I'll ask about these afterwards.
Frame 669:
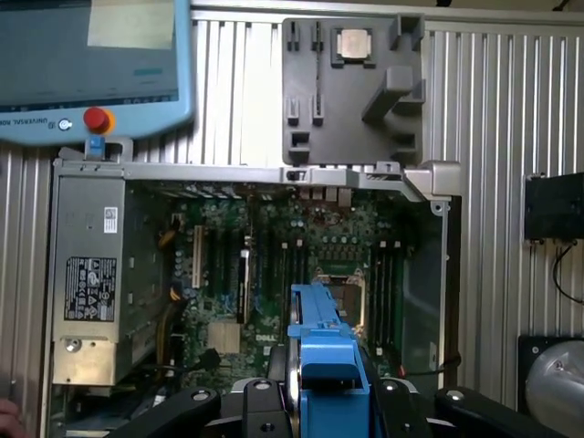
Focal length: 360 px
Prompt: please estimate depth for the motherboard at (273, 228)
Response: 50.8 cm

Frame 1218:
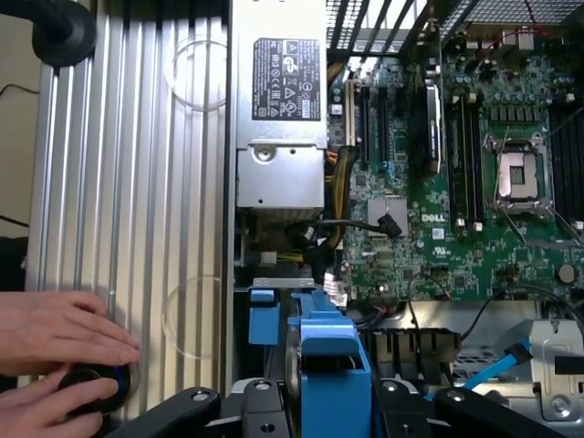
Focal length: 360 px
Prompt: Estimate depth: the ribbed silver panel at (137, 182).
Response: 43.1 cm

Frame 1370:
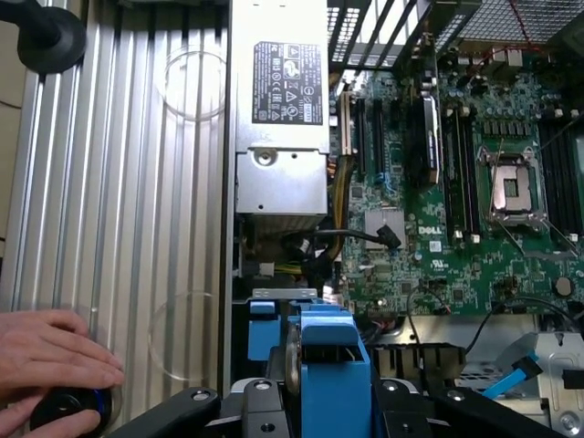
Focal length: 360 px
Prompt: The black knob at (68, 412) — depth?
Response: 32.2 cm

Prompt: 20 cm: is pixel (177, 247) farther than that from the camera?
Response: yes

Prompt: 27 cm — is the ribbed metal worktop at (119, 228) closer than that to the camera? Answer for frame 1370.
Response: no

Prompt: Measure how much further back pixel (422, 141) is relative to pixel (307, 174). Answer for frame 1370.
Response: 10.1 cm

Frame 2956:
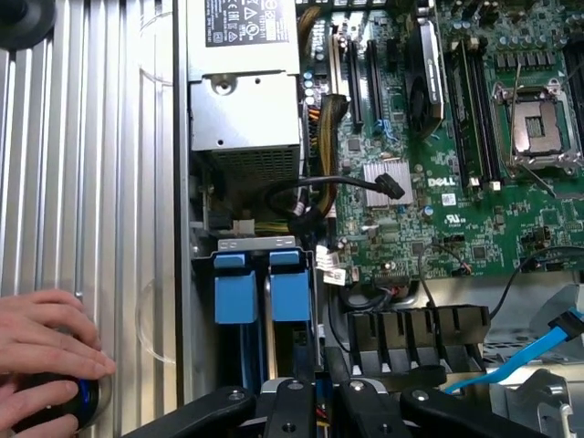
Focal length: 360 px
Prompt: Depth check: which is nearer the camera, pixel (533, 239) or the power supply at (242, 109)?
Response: the power supply at (242, 109)

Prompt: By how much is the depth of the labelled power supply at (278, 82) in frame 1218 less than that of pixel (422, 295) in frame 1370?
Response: 12.7 cm

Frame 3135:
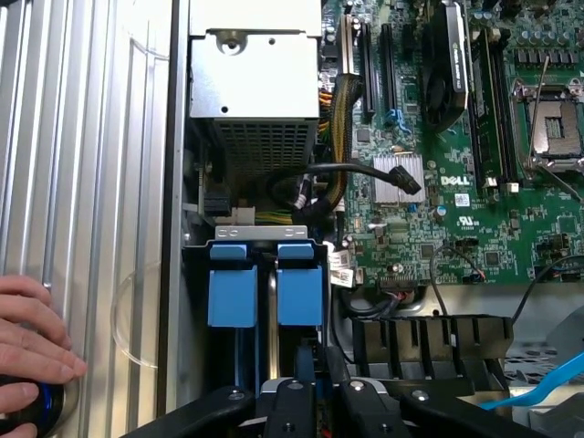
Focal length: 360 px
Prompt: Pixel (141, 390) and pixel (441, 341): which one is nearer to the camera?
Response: pixel (441, 341)

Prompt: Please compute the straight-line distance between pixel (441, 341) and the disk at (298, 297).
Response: 11.9 cm

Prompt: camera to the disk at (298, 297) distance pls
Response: 16.9 cm

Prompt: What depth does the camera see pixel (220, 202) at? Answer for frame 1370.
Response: 41.8 cm

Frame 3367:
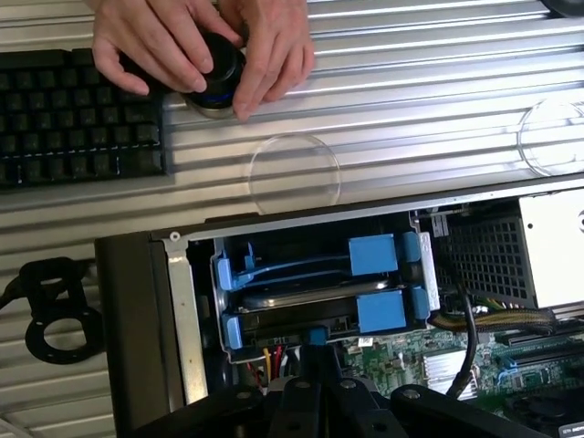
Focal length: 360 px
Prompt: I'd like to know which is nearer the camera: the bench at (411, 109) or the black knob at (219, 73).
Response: the black knob

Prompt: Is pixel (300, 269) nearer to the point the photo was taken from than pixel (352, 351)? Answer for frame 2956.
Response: yes

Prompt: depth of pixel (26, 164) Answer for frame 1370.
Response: 40.8 cm

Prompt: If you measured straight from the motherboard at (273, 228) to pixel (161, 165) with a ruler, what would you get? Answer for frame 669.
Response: 19.4 cm

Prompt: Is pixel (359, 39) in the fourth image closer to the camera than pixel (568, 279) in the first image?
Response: yes

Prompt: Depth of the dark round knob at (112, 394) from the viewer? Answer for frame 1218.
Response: 36.7 cm

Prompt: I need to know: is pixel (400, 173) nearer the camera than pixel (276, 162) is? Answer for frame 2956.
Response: no

